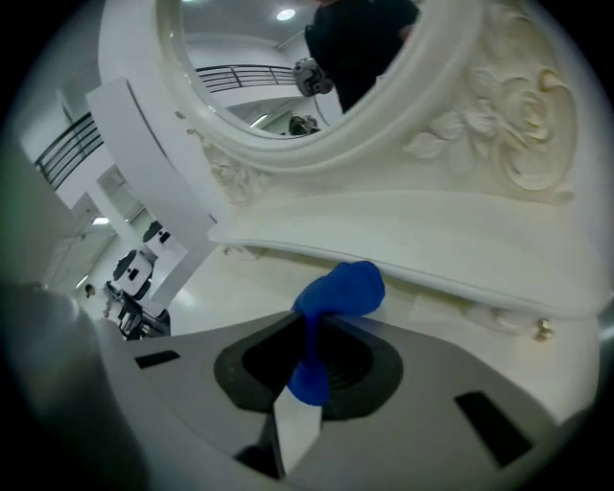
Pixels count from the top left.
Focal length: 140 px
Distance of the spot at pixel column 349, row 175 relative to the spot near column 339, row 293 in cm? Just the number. 16.6
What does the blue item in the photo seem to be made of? It seems to be made of soft fabric.
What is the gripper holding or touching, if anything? A blue cloth
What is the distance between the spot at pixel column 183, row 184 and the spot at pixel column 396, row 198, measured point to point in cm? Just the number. 99.5
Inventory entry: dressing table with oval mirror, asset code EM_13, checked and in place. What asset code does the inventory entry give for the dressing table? EM_13
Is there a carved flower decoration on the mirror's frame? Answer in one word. Yes
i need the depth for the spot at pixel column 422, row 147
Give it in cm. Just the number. 11.6
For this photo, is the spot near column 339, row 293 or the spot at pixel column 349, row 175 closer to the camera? spot near column 339, row 293
